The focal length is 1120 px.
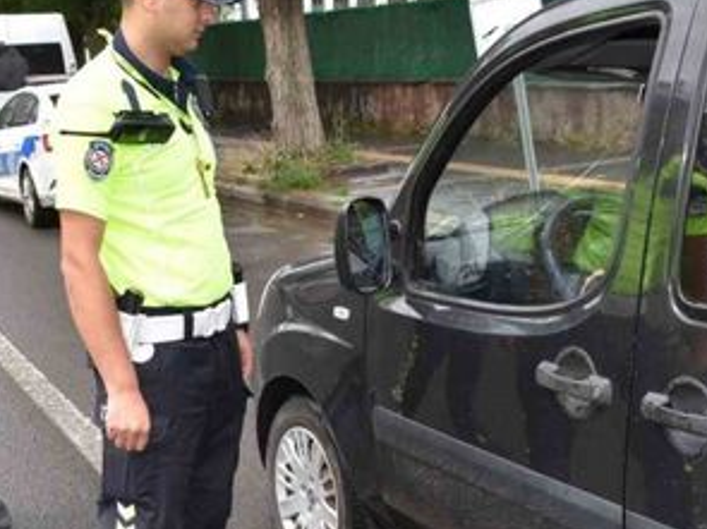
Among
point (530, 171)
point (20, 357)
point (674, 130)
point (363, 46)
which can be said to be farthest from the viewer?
point (363, 46)

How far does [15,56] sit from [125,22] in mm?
14211

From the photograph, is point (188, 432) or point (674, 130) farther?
point (188, 432)

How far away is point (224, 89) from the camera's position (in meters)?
24.8

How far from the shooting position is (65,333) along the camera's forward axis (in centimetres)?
678

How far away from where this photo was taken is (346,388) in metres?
3.02

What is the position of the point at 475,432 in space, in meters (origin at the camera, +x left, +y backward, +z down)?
(-0.27, -2.50, 0.37)

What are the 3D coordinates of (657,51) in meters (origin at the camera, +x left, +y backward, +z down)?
(-0.57, -2.11, -0.40)

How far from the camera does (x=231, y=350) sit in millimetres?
2650

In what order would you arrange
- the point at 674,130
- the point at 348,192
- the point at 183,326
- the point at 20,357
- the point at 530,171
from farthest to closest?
the point at 348,192
the point at 20,357
the point at 530,171
the point at 183,326
the point at 674,130

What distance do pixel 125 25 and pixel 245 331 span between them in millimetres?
839

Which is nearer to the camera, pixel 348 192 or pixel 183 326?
pixel 183 326

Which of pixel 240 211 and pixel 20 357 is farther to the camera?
pixel 240 211

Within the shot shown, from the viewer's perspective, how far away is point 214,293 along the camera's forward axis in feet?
8.38

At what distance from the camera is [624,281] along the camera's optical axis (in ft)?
6.90

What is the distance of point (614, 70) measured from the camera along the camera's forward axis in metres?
2.65

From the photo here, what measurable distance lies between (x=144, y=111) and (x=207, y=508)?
1.03 m

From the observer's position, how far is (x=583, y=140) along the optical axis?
286cm

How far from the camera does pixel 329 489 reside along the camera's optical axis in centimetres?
328

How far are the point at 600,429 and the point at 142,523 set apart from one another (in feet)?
3.48

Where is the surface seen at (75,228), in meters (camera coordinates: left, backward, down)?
(0.58, -2.31, -0.08)

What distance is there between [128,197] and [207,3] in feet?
1.48

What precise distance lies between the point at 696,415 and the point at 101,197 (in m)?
1.24
